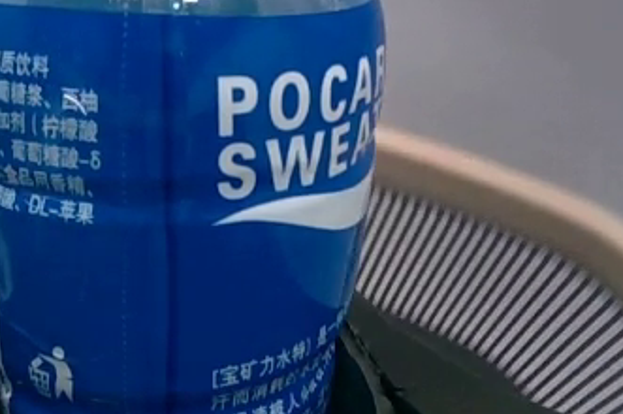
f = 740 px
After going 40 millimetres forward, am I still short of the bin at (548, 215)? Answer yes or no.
yes

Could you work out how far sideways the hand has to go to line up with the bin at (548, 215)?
149 millimetres to the right

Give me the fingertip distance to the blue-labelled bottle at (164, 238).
approx. 74 millimetres

